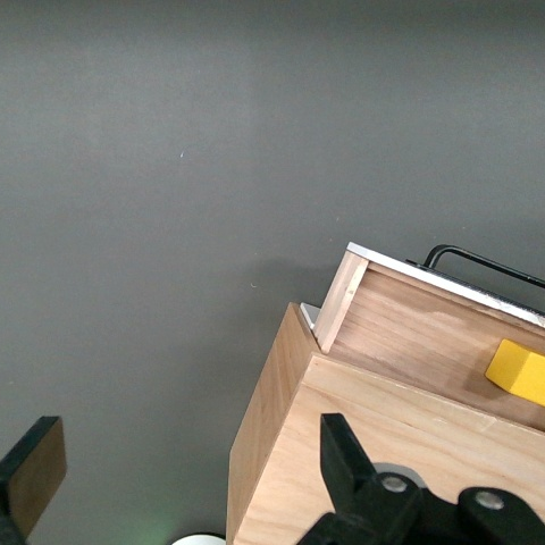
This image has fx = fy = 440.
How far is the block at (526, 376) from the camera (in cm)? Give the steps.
Physical size ~ 5.0 cm
Edges: (518, 396), (537, 352)
Size in pixels = sqrt((537 - 518)**2 + (396 - 352)**2) = 48 px
Distance = focal length * physical size / size in pixels = 440 * 5.0 / 48 = 45.8 cm
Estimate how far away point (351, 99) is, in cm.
56.7
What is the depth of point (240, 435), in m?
0.64
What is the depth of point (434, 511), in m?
0.10
